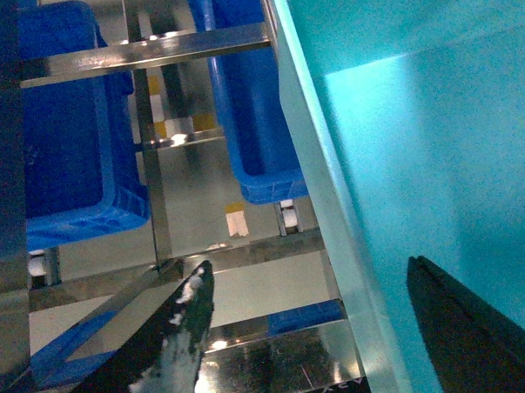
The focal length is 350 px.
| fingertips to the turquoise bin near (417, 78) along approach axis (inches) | 6 |
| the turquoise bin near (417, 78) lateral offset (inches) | 3 to the right |
